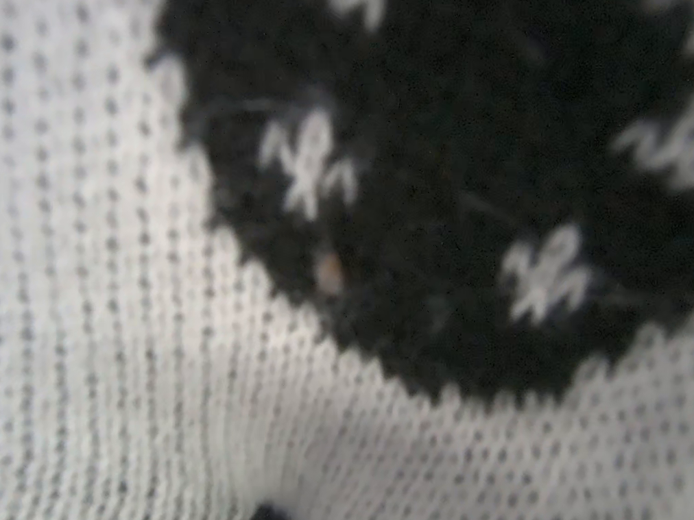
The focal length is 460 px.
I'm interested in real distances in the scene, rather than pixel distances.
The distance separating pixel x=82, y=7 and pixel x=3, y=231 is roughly 0.029 metres.
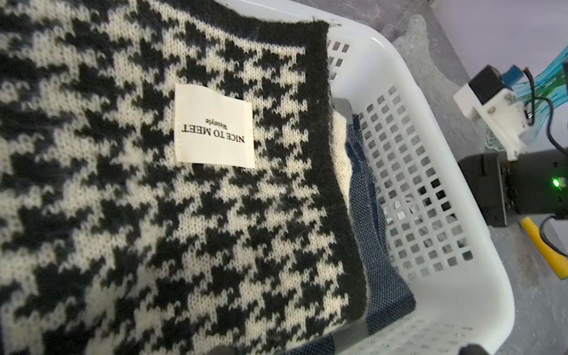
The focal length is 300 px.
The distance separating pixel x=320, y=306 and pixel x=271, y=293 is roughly 0.037 metres.
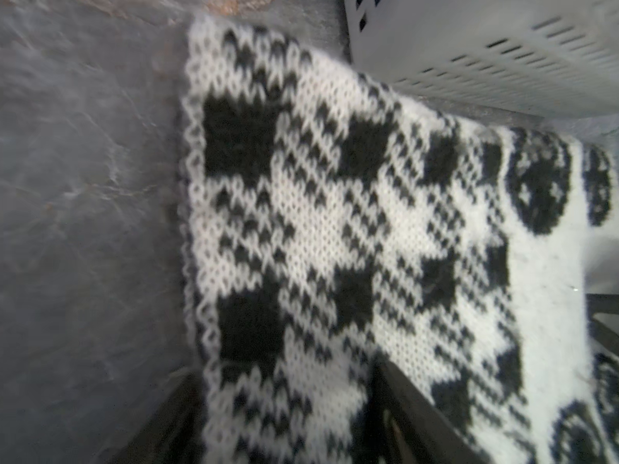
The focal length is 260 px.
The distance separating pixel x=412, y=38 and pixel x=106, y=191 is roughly 0.126 metres.
